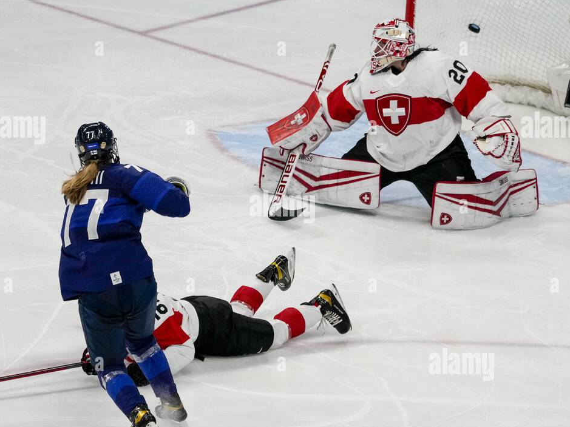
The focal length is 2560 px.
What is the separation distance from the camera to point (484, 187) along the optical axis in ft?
36.7

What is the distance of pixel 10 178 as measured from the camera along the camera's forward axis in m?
11.9

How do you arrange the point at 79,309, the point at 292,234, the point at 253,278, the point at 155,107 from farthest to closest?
the point at 155,107 > the point at 292,234 > the point at 253,278 > the point at 79,309

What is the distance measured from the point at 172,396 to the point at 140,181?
74cm

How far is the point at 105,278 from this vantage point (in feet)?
23.7

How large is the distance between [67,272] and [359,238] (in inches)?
147

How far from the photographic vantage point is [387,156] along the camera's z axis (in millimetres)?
11441

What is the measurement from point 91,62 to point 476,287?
224 inches

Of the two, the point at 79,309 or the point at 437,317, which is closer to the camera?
the point at 79,309

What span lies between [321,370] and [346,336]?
1.77 ft

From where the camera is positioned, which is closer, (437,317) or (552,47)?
(437,317)

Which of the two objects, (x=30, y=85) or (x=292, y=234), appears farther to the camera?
(x=30, y=85)

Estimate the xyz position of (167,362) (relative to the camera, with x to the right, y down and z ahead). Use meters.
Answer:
(-0.35, 0.44, 7.61)

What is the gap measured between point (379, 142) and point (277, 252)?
1090 millimetres

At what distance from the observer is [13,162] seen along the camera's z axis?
40.2 feet

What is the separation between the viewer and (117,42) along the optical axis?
16.1m

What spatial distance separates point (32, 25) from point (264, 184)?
16.4 feet

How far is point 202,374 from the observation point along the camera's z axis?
8495mm

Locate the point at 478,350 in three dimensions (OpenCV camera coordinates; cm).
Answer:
(68, 48, 894)

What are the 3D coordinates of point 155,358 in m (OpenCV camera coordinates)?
(-0.38, 0.43, 7.57)

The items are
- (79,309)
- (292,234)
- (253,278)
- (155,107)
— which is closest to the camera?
(79,309)

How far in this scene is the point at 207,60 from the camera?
15.7 metres

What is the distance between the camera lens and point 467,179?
11354 mm
